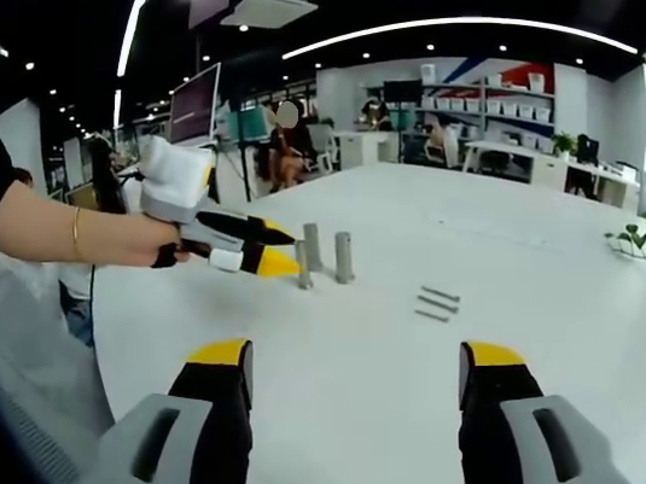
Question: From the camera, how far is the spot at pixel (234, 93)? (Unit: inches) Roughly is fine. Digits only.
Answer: 65

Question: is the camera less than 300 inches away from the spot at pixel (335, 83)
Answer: yes

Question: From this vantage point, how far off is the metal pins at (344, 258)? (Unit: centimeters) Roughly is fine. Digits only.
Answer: 31

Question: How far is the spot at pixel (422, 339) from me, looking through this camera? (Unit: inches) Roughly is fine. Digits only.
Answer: 9

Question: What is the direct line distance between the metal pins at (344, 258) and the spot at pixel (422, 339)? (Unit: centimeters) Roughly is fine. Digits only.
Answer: 13

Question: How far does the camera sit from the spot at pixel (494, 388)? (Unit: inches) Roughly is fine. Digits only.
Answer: 3

